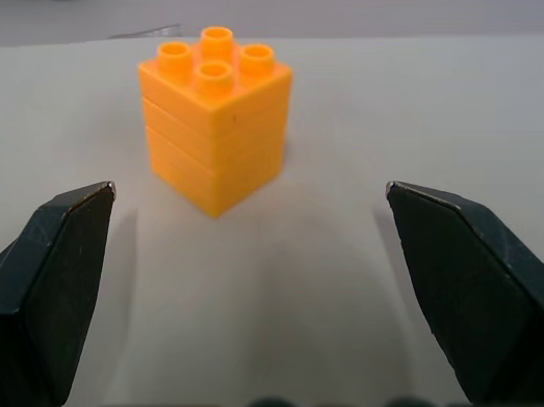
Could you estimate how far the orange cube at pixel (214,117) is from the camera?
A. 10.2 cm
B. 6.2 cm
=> A
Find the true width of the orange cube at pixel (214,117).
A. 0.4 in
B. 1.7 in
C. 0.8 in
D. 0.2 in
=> B
